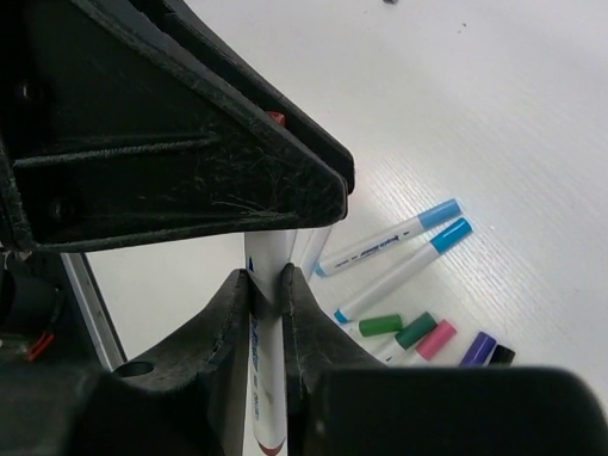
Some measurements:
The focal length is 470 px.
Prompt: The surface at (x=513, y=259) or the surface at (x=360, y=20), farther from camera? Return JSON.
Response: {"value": "surface at (x=360, y=20)"}

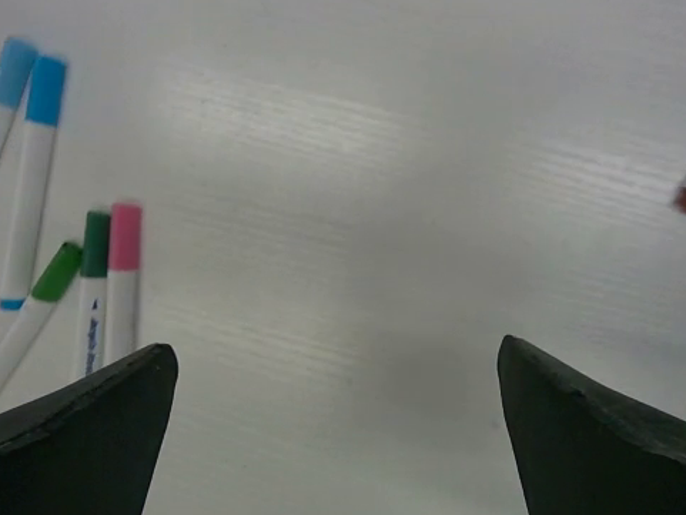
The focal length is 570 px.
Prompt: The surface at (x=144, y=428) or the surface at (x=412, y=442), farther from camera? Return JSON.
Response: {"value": "surface at (x=412, y=442)"}

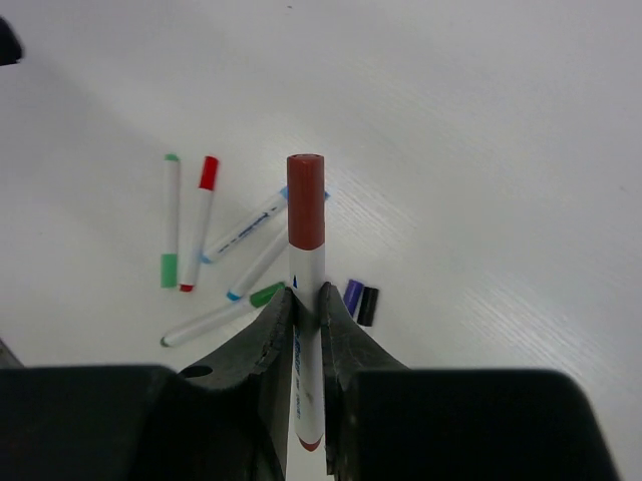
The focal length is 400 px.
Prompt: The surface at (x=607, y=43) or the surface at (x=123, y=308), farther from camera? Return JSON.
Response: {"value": "surface at (x=123, y=308)"}

